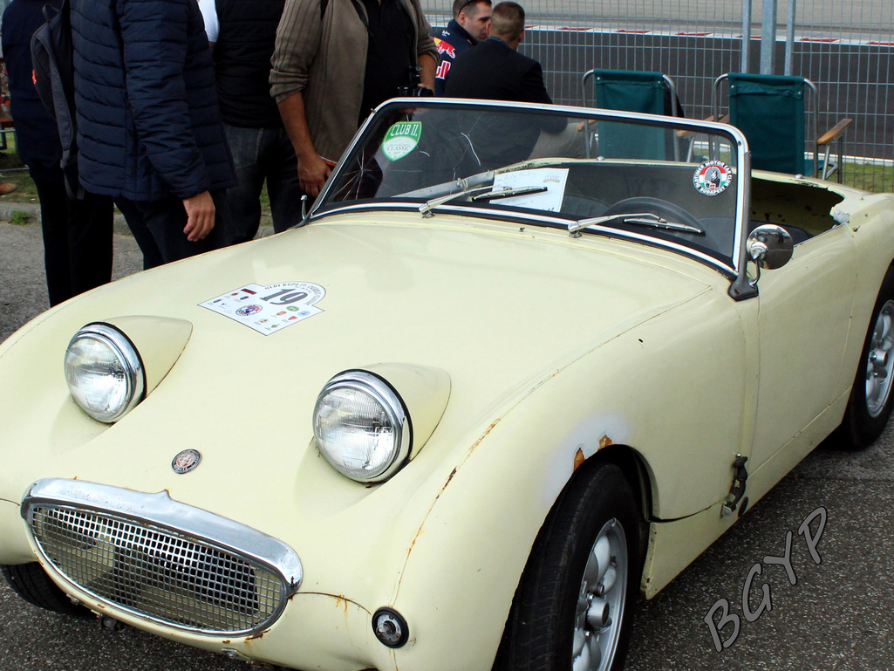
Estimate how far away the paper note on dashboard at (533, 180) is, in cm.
358.0
